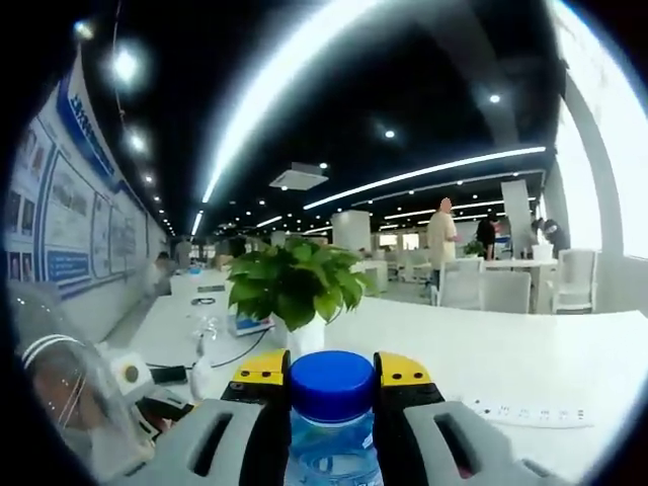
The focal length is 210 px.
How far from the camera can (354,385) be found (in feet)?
0.242

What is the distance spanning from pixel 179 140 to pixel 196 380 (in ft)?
11.132

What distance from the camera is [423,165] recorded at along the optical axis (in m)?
3.430

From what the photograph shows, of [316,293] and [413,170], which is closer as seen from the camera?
[316,293]

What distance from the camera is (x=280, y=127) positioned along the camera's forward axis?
8.352ft

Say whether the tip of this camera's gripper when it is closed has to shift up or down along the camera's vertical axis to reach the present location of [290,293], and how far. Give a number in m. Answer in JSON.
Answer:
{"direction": "down", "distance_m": 0.042}

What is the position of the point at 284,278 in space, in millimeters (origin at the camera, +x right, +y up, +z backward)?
(-108, -66, -461)

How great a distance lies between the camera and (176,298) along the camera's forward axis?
1.154 meters

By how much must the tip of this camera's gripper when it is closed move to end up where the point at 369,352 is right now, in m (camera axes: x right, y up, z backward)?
(0.086, -0.223, -0.395)

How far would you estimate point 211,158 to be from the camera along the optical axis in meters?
2.885

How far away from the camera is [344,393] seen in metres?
0.071

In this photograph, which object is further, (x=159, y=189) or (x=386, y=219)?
(x=386, y=219)

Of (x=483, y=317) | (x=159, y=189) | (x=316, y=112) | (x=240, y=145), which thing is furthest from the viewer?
(x=159, y=189)

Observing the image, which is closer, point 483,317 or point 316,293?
point 316,293

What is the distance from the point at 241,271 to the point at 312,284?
15.5cm

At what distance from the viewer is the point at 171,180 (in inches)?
127.28

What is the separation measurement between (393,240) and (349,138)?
2.957 metres

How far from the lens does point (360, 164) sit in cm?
354.4

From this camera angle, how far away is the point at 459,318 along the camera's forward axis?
2.249 ft

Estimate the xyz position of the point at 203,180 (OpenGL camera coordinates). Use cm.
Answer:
(-257.0, 135.6, -350.9)

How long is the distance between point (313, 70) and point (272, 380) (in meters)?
2.473

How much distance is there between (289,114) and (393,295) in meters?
3.558

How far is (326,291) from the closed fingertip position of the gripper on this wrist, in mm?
319

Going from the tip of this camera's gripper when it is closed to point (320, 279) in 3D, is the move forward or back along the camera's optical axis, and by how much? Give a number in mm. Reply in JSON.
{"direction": "forward", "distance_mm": 318}

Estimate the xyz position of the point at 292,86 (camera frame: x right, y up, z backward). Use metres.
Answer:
(-0.455, 1.811, -1.841)

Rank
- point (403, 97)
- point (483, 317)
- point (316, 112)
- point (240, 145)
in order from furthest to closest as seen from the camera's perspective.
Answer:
point (240, 145) > point (316, 112) > point (403, 97) > point (483, 317)

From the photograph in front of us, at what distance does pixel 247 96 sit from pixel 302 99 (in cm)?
65.4
